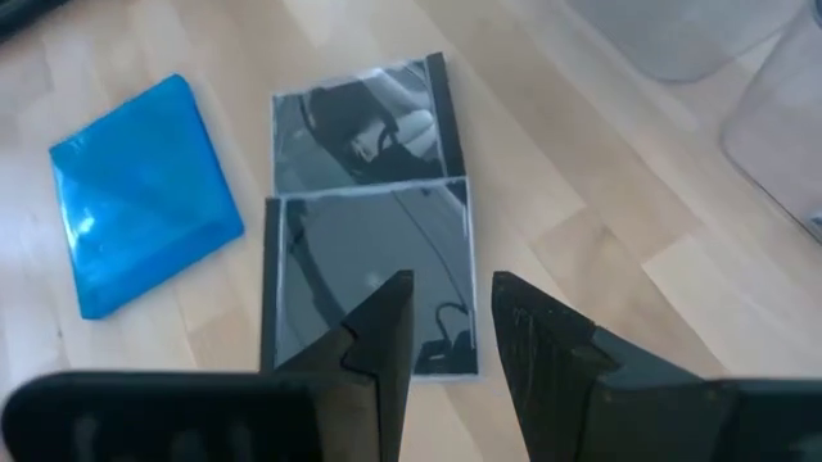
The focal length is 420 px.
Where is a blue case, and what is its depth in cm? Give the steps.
Location: (144, 194)
Endpoints: (68, 238), (213, 150)
Span in pixels = √((213 − 68)² + (238 − 150)²) = 170 px
Physical span ≈ 13.7 cm
Distance from the camera = focal length × physical span ÷ span in pixels = 420 × 13.7 ÷ 170 = 33.8 cm
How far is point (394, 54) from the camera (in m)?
0.34
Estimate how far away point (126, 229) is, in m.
0.32
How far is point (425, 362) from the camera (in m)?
0.25
